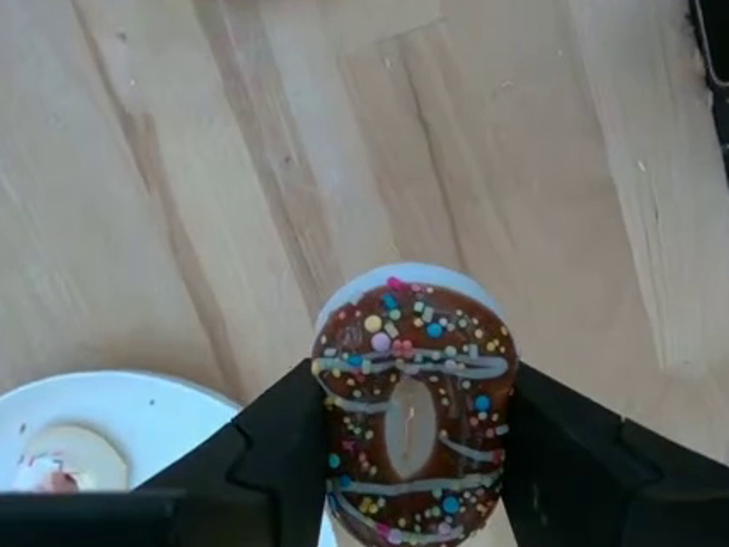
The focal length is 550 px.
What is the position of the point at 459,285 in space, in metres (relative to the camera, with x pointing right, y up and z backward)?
(0.016, -0.002, -0.092)

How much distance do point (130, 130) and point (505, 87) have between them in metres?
0.153

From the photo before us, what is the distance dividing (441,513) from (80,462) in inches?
8.29

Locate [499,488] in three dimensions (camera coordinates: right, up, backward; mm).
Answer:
(22, -36, -92)

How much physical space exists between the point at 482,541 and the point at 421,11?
0.792ft

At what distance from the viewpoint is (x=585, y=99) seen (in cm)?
22.2

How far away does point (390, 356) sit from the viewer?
0.281 feet

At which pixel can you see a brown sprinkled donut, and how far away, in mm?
[416,406], 86 mm

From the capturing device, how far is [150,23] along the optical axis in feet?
0.702

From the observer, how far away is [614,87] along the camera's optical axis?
22.1 centimetres

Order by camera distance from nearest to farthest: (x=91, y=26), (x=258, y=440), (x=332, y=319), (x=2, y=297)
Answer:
(x=258, y=440) → (x=332, y=319) → (x=91, y=26) → (x=2, y=297)

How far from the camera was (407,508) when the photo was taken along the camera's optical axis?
0.284 feet

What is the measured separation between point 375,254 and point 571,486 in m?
0.171

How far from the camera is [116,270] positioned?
23.7cm

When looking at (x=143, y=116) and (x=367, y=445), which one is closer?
(x=367, y=445)

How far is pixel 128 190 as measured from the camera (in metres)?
0.229

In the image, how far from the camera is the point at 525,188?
0.754ft

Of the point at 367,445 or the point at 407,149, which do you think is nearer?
the point at 367,445
